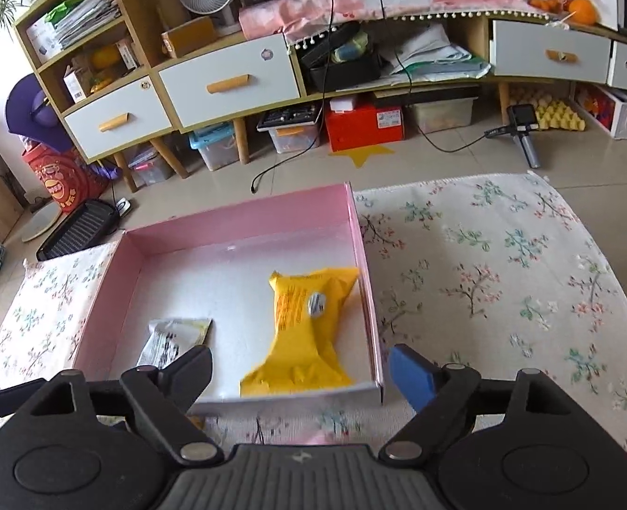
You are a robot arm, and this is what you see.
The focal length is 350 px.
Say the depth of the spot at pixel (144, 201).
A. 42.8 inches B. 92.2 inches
A.

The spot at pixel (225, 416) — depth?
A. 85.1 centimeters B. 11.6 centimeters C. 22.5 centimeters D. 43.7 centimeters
C.

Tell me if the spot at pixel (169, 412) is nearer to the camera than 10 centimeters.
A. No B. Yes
B.

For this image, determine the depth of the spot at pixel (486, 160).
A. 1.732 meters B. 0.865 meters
B.

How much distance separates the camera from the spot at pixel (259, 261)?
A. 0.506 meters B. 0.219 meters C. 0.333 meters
C.

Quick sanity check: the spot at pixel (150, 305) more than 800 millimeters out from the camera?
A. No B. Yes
A.

